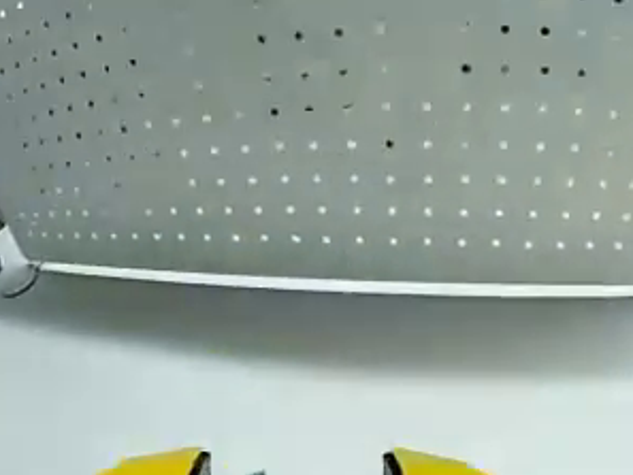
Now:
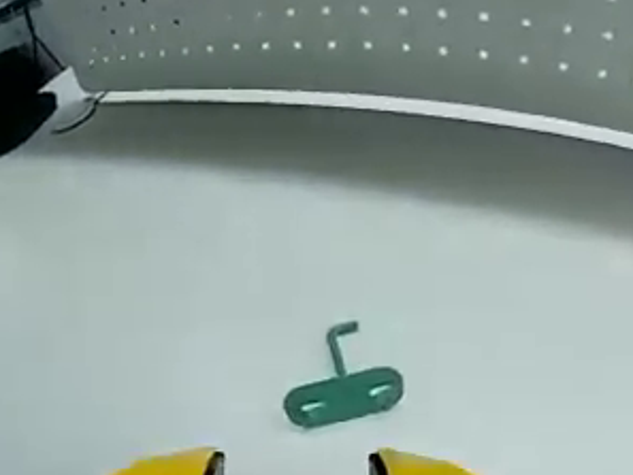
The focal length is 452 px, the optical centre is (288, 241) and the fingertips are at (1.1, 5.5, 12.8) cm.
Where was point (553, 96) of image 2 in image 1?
[449, 267]
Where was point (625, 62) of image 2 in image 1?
[515, 231]
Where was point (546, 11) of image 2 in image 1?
[443, 201]
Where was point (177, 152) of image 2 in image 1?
[112, 328]
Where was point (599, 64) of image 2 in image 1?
[493, 236]
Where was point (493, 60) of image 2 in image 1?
[395, 244]
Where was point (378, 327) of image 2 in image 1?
[278, 473]
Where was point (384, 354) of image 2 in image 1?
out of view
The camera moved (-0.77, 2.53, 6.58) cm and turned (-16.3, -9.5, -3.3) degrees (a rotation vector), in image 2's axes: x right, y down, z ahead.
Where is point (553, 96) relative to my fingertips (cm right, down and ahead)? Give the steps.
Match in image 1: (449, 267)
Lens distortion: too large to triangulate
Depth by eye ~ 23.9 cm
Right of the camera ~ 16.7 cm
Down from the camera ~ -9.2 cm
Offset = (right, down, depth) - fingertips = (16.7, -9.2, 23.9) - (1.1, 5.5, 12.8) = (15.6, -14.7, 11.1) cm
Between the fingers? no
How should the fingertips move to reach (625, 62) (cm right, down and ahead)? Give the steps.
Match in image 1: (515, 231)
Lens distortion: too large to triangulate
Depth by eye ~ 19.7 cm
Right of the camera ~ 20.0 cm
Down from the camera ~ -10.7 cm
Offset = (right, down, depth) - fingertips = (20.0, -10.7, 19.7) - (1.1, 5.5, 12.8) = (18.9, -16.2, 6.9) cm
Between the fingers? no
